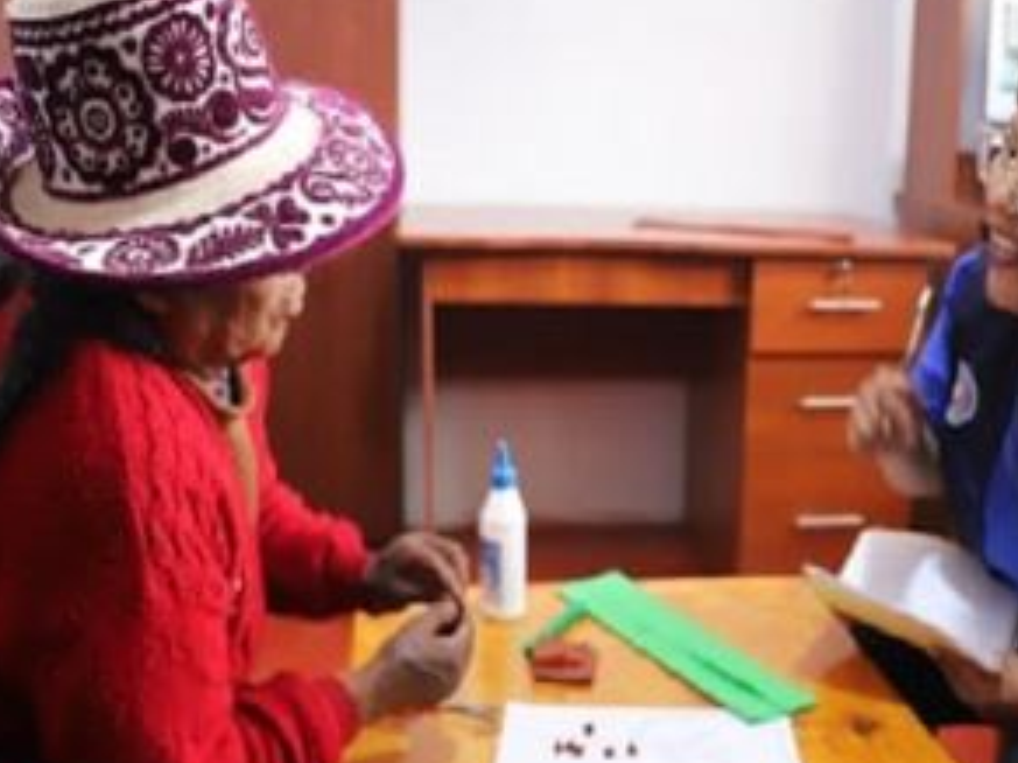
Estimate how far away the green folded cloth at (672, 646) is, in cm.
144.7
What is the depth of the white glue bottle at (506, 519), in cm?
150.5
